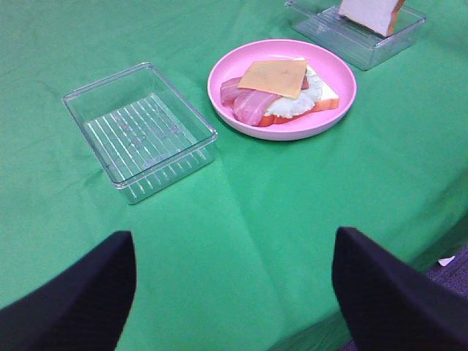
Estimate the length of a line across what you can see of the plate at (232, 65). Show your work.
True span ≈ 20.8 cm
Edge pixels: (208, 89), (356, 89)
Span in pixels = 356 − 208 = 148 px
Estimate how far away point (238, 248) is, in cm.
38.6
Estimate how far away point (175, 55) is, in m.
0.627
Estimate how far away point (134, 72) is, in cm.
52.4
